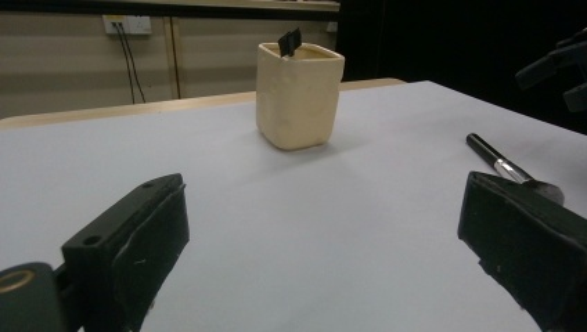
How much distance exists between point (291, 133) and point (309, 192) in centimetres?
8.1

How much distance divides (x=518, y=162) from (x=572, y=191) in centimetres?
6.5

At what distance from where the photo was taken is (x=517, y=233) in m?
0.070

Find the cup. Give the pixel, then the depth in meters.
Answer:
(298, 96), 0.319 meters

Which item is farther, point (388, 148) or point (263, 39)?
point (263, 39)

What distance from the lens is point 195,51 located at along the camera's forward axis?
4.723 ft

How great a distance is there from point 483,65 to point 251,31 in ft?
3.507

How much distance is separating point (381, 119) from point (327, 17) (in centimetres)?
101.4

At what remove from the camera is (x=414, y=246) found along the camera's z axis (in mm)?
246

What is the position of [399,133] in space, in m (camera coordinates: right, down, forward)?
(0.156, -0.047, 0.437)

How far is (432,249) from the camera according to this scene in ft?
0.802

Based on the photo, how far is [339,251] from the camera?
234mm

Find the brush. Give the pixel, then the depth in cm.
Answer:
(514,170), 33.9 cm

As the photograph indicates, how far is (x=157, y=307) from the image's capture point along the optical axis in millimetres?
181

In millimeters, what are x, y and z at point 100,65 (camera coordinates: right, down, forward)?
(-796, -412, 1229)

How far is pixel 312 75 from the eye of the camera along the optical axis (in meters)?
0.314

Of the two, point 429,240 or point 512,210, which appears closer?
point 512,210

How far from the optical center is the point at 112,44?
122.1cm

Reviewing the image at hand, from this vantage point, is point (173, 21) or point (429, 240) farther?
point (173, 21)
